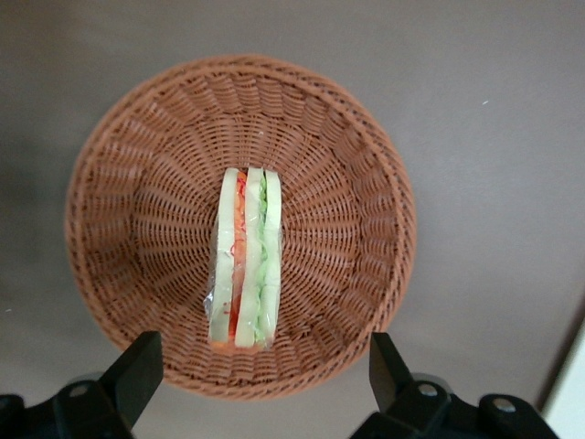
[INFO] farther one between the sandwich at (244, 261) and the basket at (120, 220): the basket
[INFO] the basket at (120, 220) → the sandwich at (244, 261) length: 14.6 centimeters
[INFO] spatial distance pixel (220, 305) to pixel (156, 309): 13.0 centimeters
